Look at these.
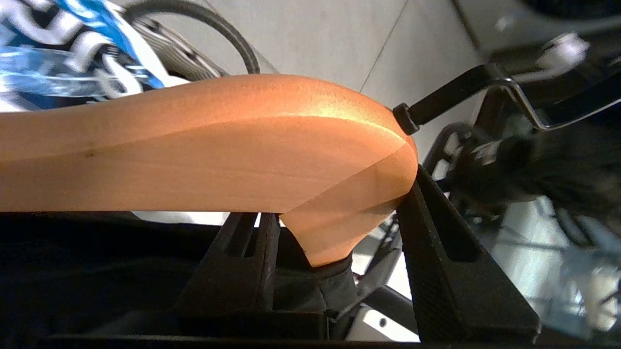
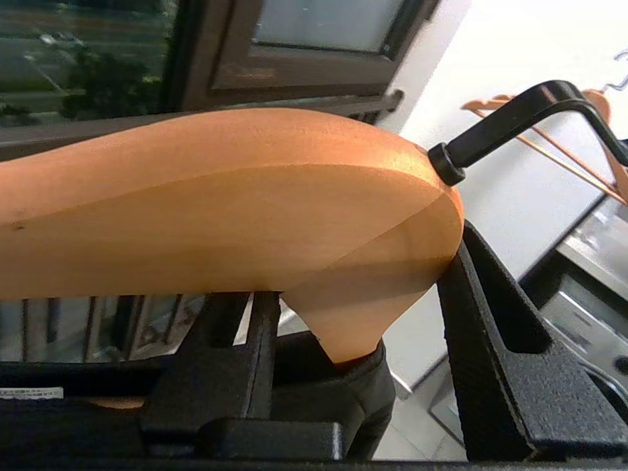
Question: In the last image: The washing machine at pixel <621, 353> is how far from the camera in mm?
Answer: 1231 mm

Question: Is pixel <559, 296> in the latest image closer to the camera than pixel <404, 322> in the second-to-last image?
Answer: no

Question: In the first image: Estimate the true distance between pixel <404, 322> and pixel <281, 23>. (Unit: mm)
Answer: 772 mm

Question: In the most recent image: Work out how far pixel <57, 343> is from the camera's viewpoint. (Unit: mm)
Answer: 887 mm

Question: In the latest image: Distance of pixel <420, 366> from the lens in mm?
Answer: 1670 mm

